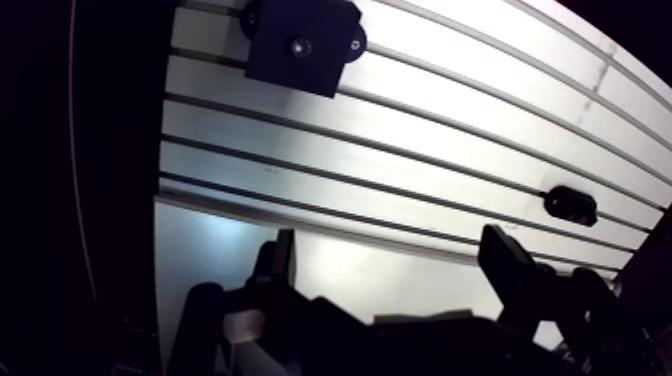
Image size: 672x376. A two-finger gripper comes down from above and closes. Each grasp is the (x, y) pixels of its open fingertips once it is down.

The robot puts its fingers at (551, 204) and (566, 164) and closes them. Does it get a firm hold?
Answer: No

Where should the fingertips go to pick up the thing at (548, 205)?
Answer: [[561, 227], [581, 180]]

